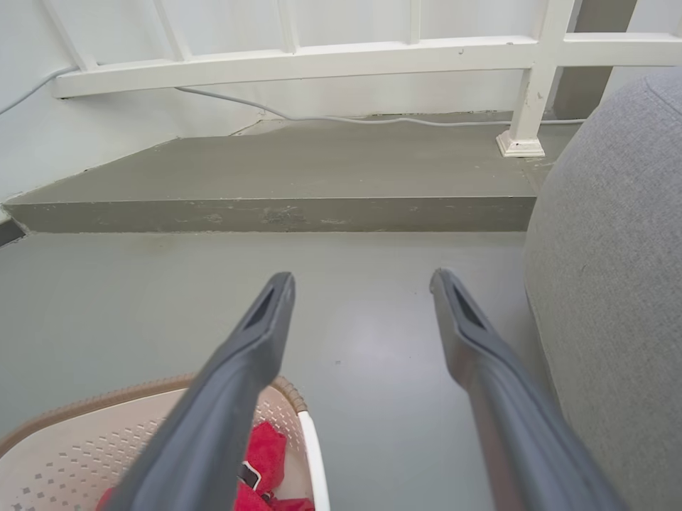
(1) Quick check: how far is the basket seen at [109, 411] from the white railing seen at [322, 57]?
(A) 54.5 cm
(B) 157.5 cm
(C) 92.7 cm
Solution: (A)
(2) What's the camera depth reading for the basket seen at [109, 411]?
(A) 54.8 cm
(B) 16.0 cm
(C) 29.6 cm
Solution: (C)
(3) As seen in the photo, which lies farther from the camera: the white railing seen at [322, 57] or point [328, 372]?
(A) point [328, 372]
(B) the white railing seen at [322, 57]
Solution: (B)
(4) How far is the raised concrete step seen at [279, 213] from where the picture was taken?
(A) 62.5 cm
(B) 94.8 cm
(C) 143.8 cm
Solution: (A)
